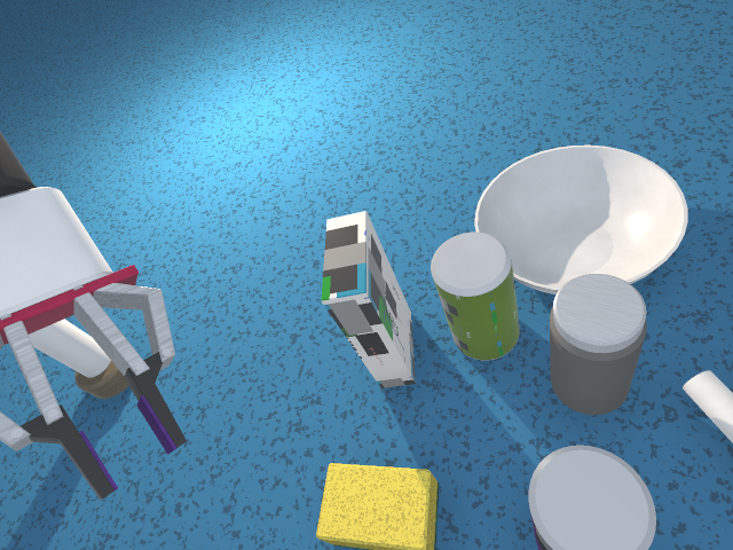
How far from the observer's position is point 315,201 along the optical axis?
0.69 m

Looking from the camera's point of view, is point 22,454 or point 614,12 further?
point 614,12

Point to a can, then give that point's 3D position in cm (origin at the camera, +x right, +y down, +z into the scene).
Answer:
(478, 293), at (8.8, 1.5, 37.5)

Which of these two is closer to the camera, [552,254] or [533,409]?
[533,409]

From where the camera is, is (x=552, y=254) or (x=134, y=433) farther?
(x=134, y=433)

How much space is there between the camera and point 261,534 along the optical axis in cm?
43.5

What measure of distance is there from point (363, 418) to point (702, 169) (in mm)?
453

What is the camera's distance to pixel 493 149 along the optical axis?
639 mm

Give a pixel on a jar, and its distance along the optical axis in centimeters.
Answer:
(596, 342), 31.5 centimeters

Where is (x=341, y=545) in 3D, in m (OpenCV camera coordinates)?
(-0.020, 0.229, 0.404)

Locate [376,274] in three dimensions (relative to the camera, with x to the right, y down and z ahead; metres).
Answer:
(0.008, 0.000, 0.394)

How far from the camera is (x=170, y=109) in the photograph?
1.01m

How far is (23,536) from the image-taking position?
509 mm

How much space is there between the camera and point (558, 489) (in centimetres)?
27.7

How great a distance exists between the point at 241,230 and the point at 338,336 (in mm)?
258

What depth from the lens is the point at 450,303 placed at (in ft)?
1.31

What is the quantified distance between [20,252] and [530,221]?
0.47 metres

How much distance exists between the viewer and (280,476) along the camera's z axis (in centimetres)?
46.2

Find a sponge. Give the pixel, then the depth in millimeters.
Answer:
(379,508), 380 millimeters

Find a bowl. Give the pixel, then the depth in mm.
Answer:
(583, 215), 527 mm

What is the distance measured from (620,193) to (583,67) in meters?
0.28
